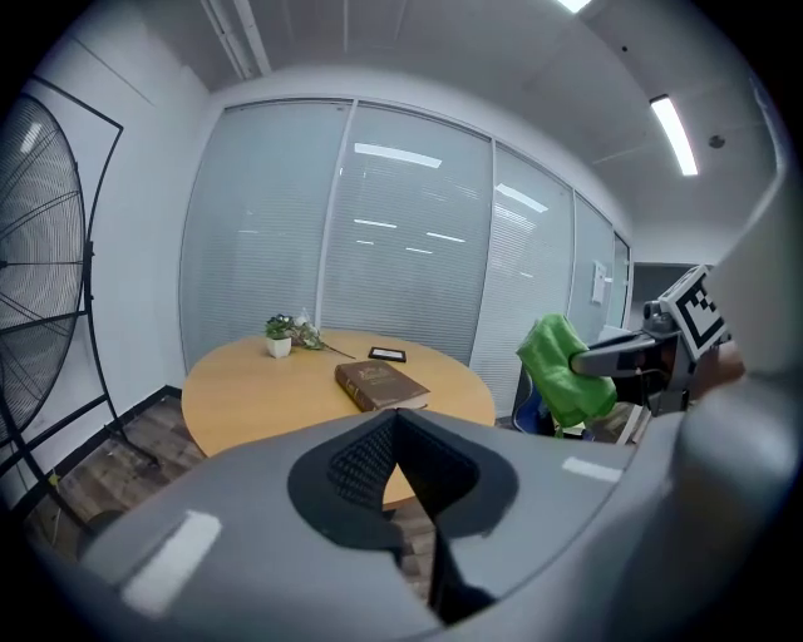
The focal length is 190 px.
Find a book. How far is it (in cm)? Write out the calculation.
Position in the image: (379, 384)
Opposite edges: (343, 387), (417, 383)
Size in the image = sqrt((417 - 343)^2 + (387 - 383)^2) = 74 px
Real size ≈ 18.6 cm
Distance = focal length * real size / size in the image = 190 * 18.6 / 74 = 47.8 cm
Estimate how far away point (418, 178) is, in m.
1.073
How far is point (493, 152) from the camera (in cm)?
113.6
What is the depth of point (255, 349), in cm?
60.4
